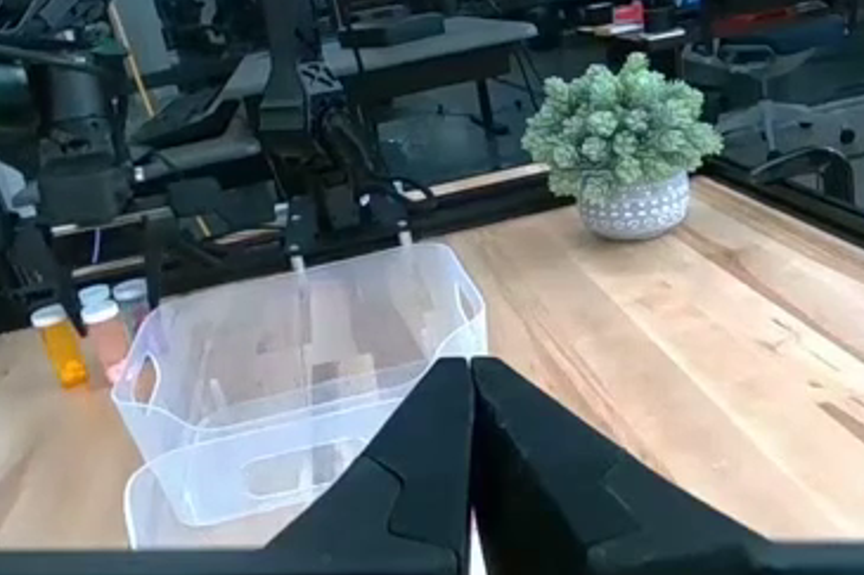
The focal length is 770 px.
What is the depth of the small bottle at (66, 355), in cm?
57.5
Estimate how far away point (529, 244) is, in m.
0.67
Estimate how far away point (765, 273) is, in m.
0.53
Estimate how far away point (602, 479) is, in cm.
6.9
